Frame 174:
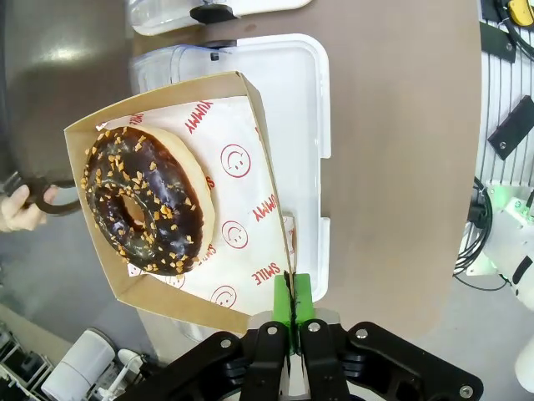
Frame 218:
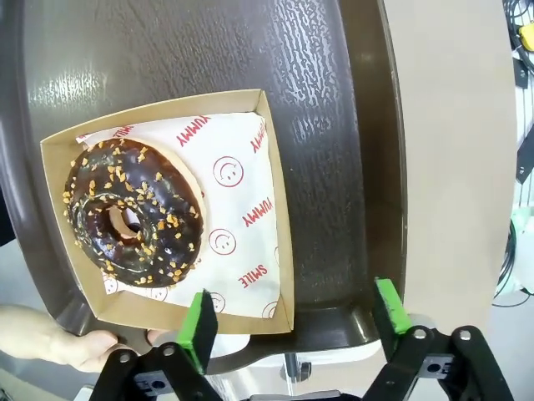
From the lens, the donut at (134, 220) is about 155 mm away.
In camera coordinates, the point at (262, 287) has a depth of 162 mm.
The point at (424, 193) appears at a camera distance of 401 mm.
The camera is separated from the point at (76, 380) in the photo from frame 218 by 2119 mm.
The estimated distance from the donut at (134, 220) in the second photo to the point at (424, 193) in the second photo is 391 mm.
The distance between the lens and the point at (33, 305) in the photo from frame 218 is 1837 mm.
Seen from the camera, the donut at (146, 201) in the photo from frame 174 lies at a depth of 140 mm.
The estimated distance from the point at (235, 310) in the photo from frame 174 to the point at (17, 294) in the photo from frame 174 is 4163 mm.
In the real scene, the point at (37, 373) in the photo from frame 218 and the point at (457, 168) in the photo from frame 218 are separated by 3872 mm, point to point.
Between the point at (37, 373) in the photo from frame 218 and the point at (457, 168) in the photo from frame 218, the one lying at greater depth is the point at (37, 373) in the photo from frame 218.
